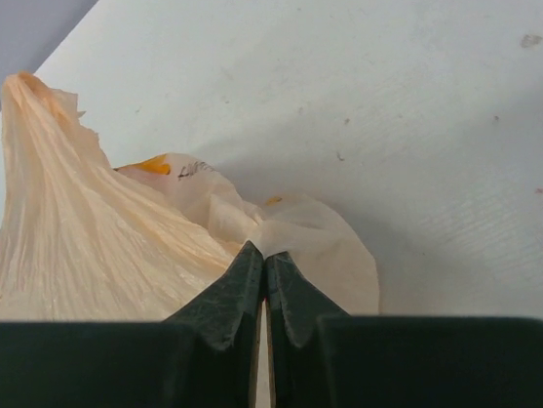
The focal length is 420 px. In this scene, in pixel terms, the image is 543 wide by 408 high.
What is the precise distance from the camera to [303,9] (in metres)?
0.373

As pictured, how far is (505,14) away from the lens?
27.6 centimetres

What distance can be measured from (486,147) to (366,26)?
5.43 inches

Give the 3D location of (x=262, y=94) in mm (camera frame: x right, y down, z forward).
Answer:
(-8, -100, 386)

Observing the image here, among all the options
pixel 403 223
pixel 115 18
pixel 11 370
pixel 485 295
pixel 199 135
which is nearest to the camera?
pixel 11 370

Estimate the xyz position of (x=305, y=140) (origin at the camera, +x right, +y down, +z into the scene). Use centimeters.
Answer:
(2.9, -5.3, 35.4)

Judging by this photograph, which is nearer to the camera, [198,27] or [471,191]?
[471,191]

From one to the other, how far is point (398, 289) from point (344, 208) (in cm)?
7.1

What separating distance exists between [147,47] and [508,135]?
1.317 feet

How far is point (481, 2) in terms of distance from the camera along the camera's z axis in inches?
11.28

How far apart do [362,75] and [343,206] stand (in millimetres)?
104

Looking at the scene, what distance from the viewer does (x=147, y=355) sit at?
0.031 m

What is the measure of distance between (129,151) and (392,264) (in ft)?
1.085

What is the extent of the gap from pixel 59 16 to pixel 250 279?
2.105 ft

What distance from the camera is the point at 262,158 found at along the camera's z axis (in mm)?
377

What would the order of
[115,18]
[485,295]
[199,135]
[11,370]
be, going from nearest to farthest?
1. [11,370]
2. [485,295]
3. [199,135]
4. [115,18]

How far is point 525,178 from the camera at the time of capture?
25.8 cm

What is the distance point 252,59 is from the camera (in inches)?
15.76

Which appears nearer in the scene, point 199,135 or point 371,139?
point 371,139

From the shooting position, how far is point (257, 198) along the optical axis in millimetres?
375

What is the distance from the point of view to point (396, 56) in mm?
317

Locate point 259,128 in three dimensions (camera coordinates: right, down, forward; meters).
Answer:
(-0.011, -0.069, 0.383)

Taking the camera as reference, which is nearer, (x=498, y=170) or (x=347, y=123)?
(x=498, y=170)
